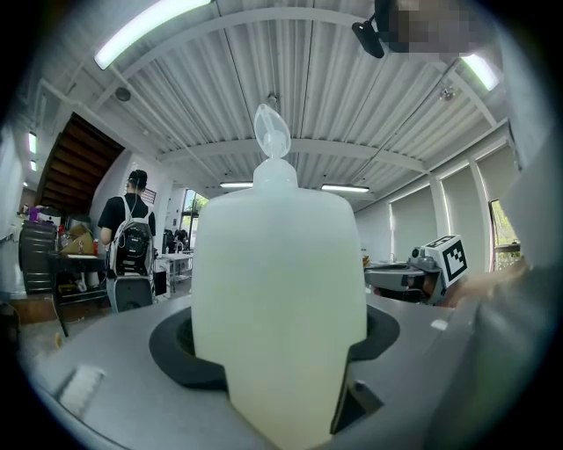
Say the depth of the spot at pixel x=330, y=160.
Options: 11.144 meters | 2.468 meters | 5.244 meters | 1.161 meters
2.468 meters
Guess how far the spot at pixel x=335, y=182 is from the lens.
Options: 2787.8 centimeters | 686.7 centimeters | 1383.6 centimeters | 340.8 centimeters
340.8 centimeters
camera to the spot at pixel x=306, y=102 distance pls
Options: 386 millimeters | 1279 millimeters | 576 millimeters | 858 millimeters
1279 millimeters
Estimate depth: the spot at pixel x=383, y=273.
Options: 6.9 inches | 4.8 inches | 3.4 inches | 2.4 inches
6.9 inches
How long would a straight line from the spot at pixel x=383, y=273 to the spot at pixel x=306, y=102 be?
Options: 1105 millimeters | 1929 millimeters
1929 millimeters
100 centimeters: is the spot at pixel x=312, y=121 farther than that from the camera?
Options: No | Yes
Yes
